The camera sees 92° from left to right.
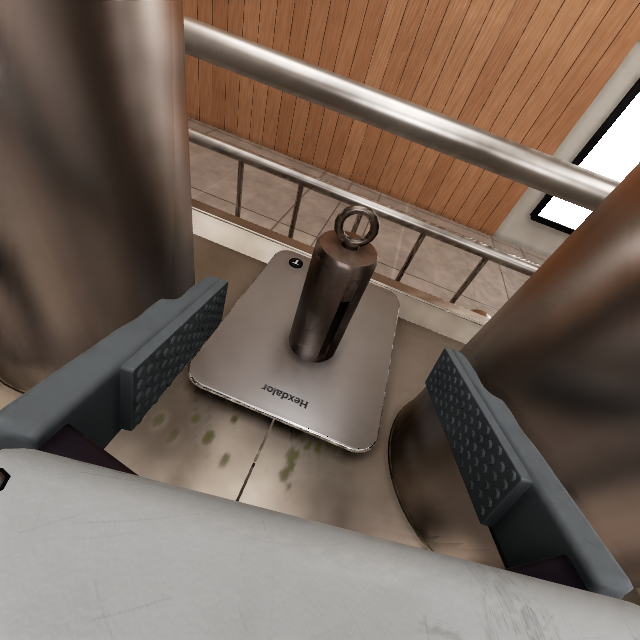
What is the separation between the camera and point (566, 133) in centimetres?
241.9

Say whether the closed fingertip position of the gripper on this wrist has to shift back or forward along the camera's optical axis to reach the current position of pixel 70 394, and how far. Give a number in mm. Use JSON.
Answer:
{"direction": "back", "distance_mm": 83}

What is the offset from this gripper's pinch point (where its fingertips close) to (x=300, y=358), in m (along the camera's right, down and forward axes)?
(-0.024, 0.029, 0.140)

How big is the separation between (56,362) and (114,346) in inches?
6.58

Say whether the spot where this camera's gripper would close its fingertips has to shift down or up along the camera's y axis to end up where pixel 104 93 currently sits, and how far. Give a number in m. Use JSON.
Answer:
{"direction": "up", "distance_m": 0.097}

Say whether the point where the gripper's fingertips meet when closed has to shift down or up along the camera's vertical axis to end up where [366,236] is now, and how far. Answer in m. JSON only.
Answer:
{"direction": "up", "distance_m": 0.065}

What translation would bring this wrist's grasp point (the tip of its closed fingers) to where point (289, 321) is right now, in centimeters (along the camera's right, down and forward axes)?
(-3.7, -0.6, 16.8)

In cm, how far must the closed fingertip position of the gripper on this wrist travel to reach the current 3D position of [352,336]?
17.9

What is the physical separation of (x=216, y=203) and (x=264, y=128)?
1.391 m

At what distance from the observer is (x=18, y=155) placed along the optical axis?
0.116m

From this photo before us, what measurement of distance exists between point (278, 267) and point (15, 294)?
0.243 m

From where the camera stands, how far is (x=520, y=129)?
248.3 cm

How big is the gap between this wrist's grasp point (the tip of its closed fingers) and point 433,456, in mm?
124

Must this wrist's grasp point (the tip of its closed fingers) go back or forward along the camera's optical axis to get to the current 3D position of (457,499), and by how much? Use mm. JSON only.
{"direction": "forward", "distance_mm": 41}

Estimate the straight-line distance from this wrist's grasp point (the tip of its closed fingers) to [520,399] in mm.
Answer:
96

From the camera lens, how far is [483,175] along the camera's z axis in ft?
9.053

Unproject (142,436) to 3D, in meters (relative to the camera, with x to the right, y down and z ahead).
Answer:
(-0.130, 0.085, 0.224)

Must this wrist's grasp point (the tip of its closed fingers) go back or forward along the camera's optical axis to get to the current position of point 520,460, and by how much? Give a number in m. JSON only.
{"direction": "back", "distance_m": 0.057}

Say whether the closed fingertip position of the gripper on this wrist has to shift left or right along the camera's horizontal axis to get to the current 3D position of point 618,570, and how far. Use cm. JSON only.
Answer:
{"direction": "right", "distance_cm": 5.8}

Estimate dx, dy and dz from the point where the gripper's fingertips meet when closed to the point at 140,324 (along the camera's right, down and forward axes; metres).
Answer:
(-0.059, -0.006, -0.055)
